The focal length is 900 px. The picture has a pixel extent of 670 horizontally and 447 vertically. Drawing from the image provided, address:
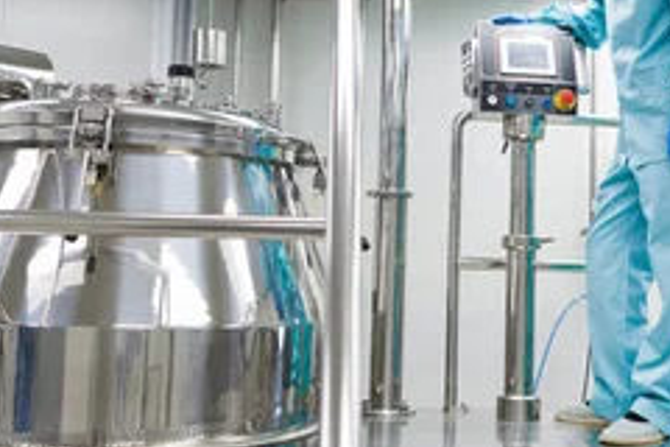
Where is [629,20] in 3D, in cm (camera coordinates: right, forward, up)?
(76, 222, 52)

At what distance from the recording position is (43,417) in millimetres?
1675

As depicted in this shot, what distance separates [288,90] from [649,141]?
168 cm

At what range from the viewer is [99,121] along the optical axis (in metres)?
1.75

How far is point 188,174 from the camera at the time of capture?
6.02ft

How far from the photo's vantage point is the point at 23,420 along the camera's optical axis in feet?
5.52

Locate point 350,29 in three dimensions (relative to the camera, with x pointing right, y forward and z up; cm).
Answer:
(2, 108, 23)

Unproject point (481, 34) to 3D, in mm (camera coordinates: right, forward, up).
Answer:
(422, 2523, 540)

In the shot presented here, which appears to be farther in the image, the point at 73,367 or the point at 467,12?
the point at 467,12

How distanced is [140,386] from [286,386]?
11.7 inches

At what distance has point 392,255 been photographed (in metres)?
2.68

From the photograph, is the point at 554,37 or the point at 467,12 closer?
the point at 554,37

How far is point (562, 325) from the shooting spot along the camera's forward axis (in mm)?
3346

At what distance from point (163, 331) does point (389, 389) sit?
1087 mm

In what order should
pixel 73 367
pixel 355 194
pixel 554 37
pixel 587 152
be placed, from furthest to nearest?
pixel 587 152 → pixel 554 37 → pixel 73 367 → pixel 355 194

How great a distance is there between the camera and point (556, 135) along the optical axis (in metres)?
3.42

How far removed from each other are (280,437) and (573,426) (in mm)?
885

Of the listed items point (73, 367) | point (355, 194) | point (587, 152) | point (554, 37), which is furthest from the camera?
point (587, 152)

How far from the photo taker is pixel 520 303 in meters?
2.57

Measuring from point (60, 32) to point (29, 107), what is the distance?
1.64m

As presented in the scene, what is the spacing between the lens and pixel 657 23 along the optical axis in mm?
2183

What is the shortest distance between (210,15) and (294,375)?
165cm

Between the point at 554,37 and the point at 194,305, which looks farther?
the point at 554,37
